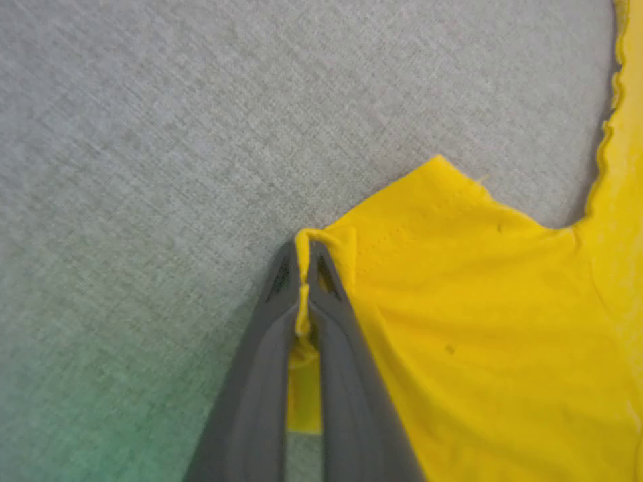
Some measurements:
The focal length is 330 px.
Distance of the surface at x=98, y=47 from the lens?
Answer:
78mm.
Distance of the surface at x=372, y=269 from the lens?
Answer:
103mm.
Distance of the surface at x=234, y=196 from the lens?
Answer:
89mm.
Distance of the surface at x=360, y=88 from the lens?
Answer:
105mm.
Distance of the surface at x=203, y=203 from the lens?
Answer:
86mm.
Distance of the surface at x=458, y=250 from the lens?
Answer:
113mm.
